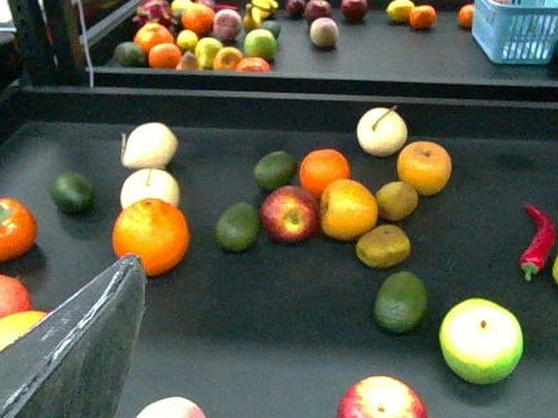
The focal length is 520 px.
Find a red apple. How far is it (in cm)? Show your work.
Pixel: (286, 213)
Edge pixels: (262, 214), (318, 214)
Apparent span = 318 - 262 = 56 px
Physical span ~ 7.8 cm
Depth = focal length * physical span / apparent span = 520 * 7.8 / 56 = 72.4 cm
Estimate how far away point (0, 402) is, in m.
0.07
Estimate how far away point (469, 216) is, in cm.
79.8
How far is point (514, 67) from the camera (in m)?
1.37
